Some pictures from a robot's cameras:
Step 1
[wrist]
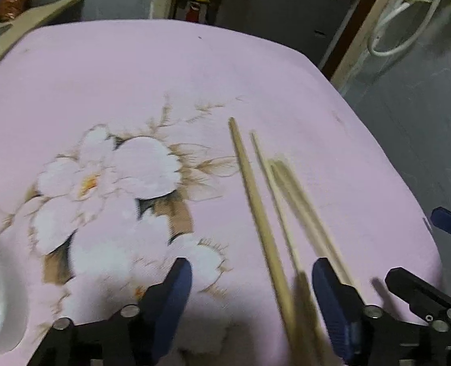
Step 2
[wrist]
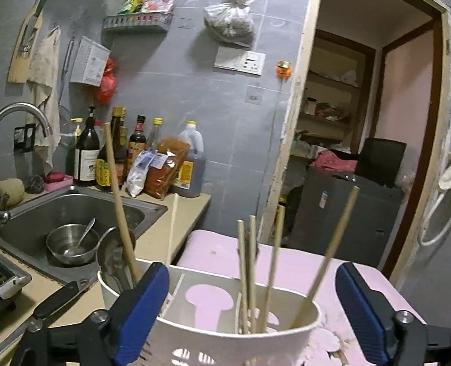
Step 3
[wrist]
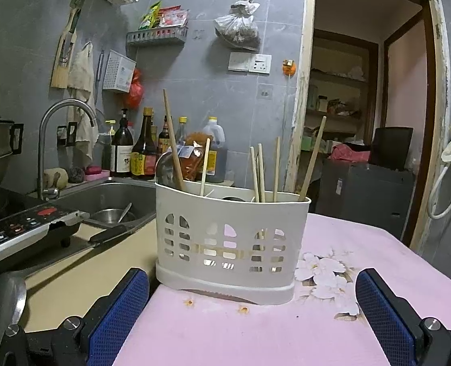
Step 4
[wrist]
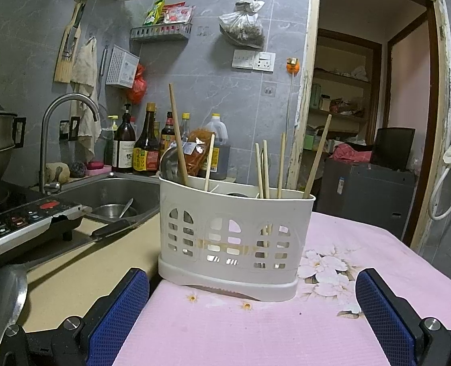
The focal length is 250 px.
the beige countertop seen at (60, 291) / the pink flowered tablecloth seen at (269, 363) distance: 9.3 inches.
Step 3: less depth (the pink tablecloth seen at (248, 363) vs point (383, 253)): The pink tablecloth seen at (248, 363).
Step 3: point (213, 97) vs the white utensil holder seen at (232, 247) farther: Point (213, 97).
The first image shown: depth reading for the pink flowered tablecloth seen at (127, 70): 8.3 inches.
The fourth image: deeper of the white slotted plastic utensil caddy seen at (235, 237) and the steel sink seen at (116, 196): The steel sink.
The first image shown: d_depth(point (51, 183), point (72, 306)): 1.4 inches.
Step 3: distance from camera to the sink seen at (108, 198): 31.7 inches.
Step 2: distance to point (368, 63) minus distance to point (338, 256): 19.7 inches.
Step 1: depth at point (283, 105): 9.1 inches.
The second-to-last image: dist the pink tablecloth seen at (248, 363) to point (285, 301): 4.5 inches.
